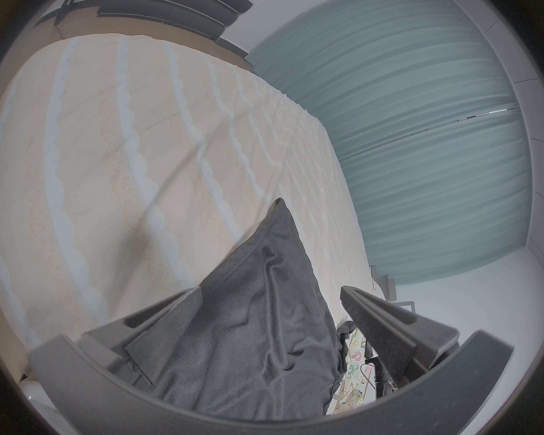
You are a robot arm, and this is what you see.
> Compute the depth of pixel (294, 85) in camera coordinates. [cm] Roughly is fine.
Depth: 125 centimeters.
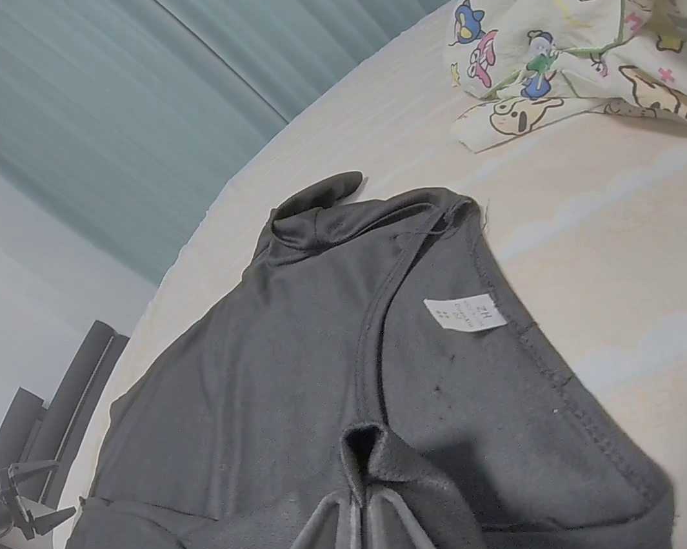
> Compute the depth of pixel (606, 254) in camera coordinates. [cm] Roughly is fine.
Depth: 12 centimeters.
